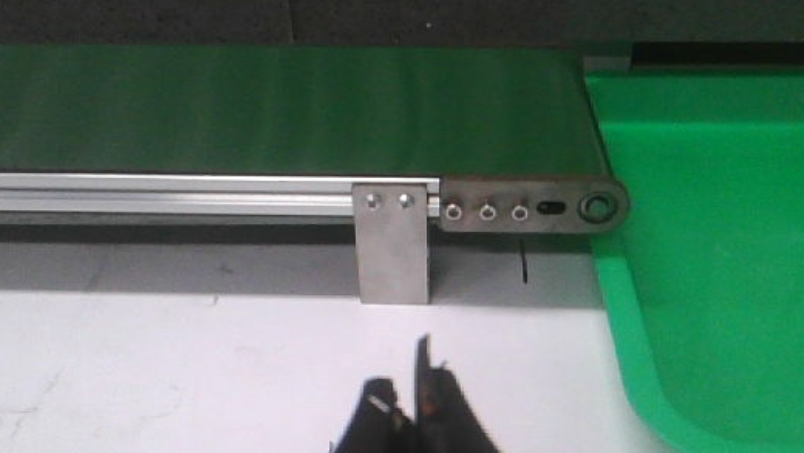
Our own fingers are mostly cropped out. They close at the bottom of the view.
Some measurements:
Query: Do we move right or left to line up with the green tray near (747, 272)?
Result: right
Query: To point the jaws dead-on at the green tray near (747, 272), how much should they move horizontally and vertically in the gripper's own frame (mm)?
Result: 168 to the right and 84 down
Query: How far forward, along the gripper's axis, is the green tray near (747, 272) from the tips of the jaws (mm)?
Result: 249
